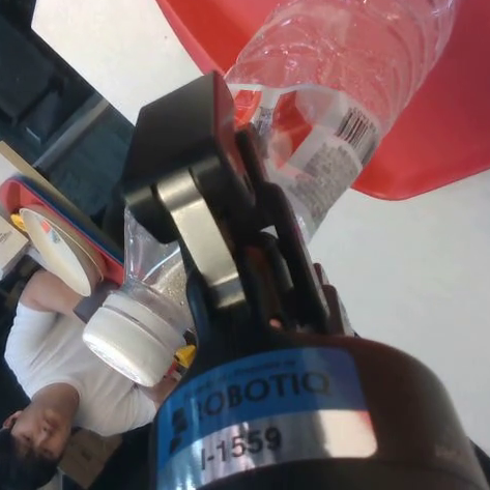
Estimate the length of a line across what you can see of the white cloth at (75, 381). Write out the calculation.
Physical size ≈ 48.6 cm
Edge pixels: (16, 315), (120, 432)
Size in pixels = √((120 − 16)² + (432 − 315)²) = 157 px
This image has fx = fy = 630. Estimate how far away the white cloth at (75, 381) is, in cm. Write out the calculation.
Depth = focal length × physical size / size in pixels = 630 × 48.6 / 157 = 195.0 cm
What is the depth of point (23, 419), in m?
1.838
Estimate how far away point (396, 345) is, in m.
0.669
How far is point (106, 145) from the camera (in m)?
2.730
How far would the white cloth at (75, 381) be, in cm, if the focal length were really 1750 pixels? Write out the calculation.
Depth = focal length × physical size / size in pixels = 1750 × 48.6 / 157 = 541.7 cm
